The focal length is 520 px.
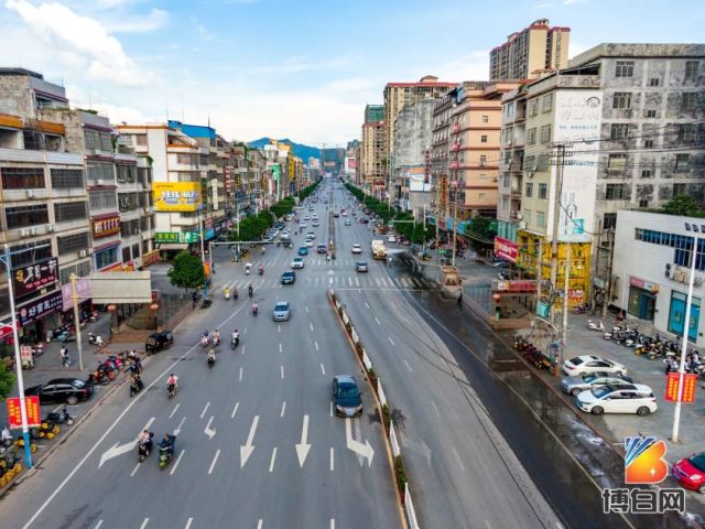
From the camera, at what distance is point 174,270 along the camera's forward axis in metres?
56.4

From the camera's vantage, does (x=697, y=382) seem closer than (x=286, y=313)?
Yes

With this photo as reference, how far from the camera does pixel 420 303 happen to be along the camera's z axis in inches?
2248

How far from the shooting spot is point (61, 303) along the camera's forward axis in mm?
45161

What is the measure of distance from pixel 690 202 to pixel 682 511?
3542 cm

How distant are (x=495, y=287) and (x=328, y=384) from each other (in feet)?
75.8

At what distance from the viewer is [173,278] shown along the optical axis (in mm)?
55918

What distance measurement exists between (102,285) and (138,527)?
27137mm

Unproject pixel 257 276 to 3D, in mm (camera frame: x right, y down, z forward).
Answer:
(-13562, 1660, 74361)

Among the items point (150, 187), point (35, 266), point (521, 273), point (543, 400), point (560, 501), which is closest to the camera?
point (560, 501)

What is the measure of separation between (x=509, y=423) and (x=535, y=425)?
136cm

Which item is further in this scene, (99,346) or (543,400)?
(99,346)

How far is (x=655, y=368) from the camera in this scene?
3696 centimetres

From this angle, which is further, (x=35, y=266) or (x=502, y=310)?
(x=502, y=310)

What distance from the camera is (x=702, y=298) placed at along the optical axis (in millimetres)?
39683

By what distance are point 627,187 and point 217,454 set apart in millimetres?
47494

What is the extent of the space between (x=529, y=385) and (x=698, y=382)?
434 inches

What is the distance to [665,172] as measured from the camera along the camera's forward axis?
53065mm

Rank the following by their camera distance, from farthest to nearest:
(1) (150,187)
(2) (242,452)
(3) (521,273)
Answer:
(1) (150,187) → (3) (521,273) → (2) (242,452)

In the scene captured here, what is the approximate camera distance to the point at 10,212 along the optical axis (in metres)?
39.7

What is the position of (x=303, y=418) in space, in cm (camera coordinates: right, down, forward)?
(-268, 841, 2857)

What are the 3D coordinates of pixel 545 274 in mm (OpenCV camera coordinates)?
(20147, 1100, 54458)

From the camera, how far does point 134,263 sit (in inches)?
2639
